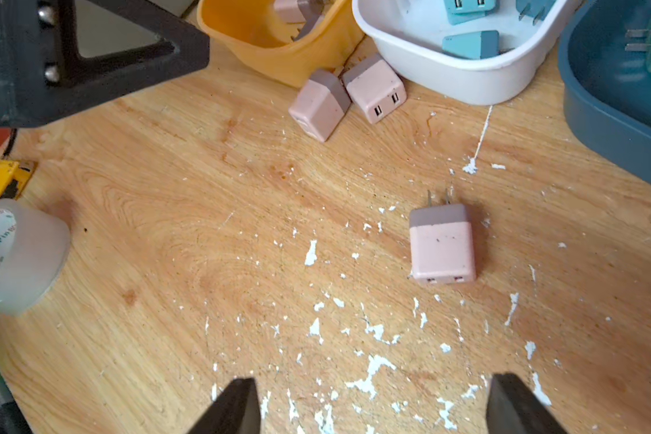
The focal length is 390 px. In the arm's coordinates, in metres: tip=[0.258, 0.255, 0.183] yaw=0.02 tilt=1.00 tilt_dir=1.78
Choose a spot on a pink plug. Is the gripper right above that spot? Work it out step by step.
Pink plug: pixel (440, 229)
Going straight down, the gripper lands at: (453, 404)
Error right in the picture ~ 0.004 m
Error up in the picture ~ 0.096 m
Picture right, in the arm's axes = (cos(yaw), sin(yaw)) = (cos(0.02), sin(0.02)) = (1.000, 0.020)
Picture up, in the arm's axes = (-sin(yaw), cos(yaw)) = (-0.020, 1.000)
Move = error right * picture right + error up * picture up = 0.004 * (1.000, 0.020) + 0.096 * (-0.020, 1.000) = (0.002, 0.096) m
Goal = tip + move = (0.258, 0.255) + (0.002, 0.096) = (0.260, 0.351) m
Length of the move = sqrt(0.002**2 + 0.096**2) = 0.096 m
Lined up (within 0.02 m)? 0.096 >= 0.02, so no
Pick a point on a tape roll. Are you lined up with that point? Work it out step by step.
Tape roll: pixel (3, 265)
Going straight down, the gripper lands at: (453, 404)
Error right in the picture ~ -0.379 m
Error up in the picture ~ 0.099 m
Picture right, in the arm's axes = (cos(yaw), sin(yaw)) = (cos(0.02), sin(0.02)) = (1.000, 0.020)
Picture up, in the arm's axes = (-sin(yaw), cos(yaw)) = (-0.020, 1.000)
Move = error right * picture right + error up * picture up = -0.379 * (1.000, 0.020) + 0.099 * (-0.020, 1.000) = (-0.381, 0.091) m
Goal = tip + move = (0.258, 0.255) + (-0.381, 0.091) = (-0.123, 0.346) m
Length of the move = sqrt((-0.381)**2 + 0.091**2) = 0.392 m
Lined up (within 0.02 m)? 0.392 >= 0.02, so no
